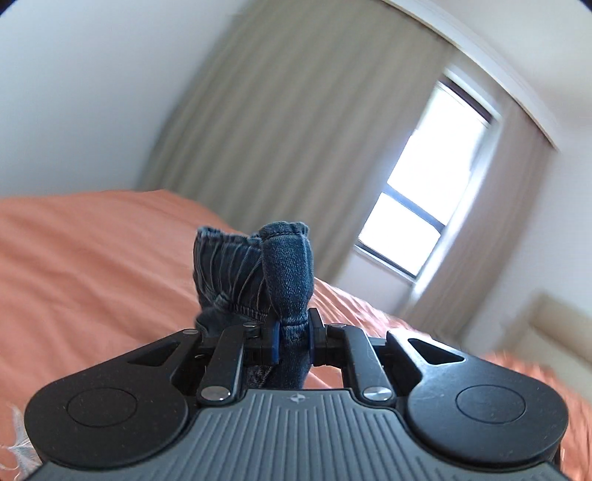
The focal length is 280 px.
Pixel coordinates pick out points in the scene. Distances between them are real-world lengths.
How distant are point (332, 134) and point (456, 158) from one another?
1.081 metres

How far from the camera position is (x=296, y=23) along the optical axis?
141.5 centimetres

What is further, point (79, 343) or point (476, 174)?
point (476, 174)

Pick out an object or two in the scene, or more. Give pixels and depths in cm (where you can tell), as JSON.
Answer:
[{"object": "curtain", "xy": [281, 122], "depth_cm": 155.9}, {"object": "window", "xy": [425, 199]}]

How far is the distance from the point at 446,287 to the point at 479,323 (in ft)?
1.685

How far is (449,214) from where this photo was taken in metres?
1.937

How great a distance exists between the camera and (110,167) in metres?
1.164

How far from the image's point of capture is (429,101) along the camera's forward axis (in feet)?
4.996

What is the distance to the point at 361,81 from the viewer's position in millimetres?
1510

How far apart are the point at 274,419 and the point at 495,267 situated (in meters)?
2.297

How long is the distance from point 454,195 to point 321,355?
2.225 m

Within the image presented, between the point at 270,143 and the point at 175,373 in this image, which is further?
the point at 270,143

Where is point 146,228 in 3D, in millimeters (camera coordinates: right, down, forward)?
(-360, -44, 589)

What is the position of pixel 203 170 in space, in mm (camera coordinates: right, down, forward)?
(-580, -472, 1590)

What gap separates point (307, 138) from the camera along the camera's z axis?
61.96 inches

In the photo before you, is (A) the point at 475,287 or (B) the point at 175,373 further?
(A) the point at 475,287

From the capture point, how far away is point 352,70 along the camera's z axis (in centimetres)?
149.5

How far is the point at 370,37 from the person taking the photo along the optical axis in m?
1.432
